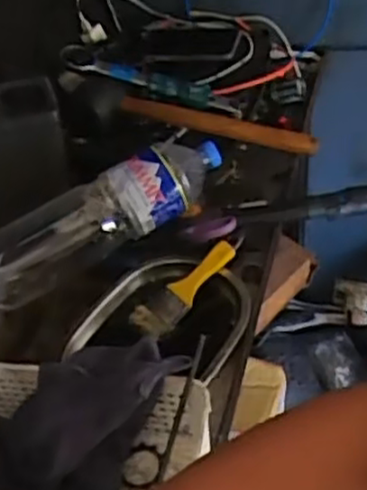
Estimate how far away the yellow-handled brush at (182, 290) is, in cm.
77.1
